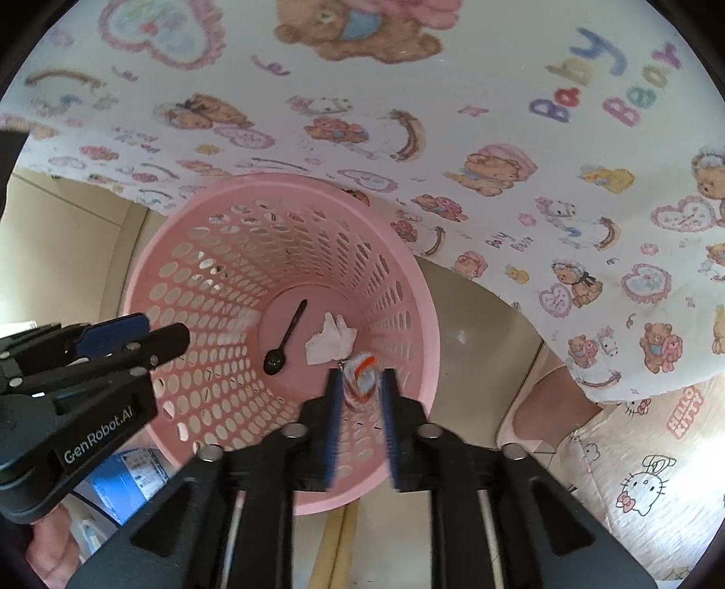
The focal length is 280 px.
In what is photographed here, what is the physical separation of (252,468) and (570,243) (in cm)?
16.1

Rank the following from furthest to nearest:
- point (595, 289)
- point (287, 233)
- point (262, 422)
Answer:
1. point (262, 422)
2. point (287, 233)
3. point (595, 289)

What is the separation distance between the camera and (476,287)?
375mm

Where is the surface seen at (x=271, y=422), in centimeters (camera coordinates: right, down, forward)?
(-10.3, 13.3, 28.6)

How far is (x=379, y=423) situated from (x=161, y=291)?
21.6cm

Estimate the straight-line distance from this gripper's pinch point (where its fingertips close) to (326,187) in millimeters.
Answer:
122

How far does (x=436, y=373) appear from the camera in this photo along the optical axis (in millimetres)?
158

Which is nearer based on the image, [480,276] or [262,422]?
[480,276]

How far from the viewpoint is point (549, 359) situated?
338 millimetres

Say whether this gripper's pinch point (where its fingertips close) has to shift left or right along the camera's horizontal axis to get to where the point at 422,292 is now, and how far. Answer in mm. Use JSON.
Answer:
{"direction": "right", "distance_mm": 35}

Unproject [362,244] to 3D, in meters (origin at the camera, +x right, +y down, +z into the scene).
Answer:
(0.000, -0.045, 0.200)

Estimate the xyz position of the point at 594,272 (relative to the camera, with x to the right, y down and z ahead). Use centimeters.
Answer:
(13.5, -1.9, 12.0)

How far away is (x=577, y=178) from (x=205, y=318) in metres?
0.320

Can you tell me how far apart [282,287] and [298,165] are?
25.6 centimetres

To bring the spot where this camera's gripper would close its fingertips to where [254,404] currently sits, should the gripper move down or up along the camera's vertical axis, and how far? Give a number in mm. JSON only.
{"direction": "down", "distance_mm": 83}

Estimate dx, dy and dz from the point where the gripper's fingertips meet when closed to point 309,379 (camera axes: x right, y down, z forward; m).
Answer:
(-0.074, 0.067, 0.243)

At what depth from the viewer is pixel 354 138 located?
88 millimetres

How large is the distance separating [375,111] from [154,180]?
7.58 inches

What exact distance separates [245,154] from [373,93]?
0.306 ft

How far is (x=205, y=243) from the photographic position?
213 millimetres

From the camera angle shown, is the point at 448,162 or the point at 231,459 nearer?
the point at 231,459

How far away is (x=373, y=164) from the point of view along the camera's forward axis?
114mm

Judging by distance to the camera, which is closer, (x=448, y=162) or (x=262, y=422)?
(x=448, y=162)

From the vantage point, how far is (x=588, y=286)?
13.0 cm

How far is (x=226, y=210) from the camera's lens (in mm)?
194

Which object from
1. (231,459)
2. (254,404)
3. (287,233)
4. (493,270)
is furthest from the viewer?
(254,404)

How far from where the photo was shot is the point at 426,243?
0.207 meters
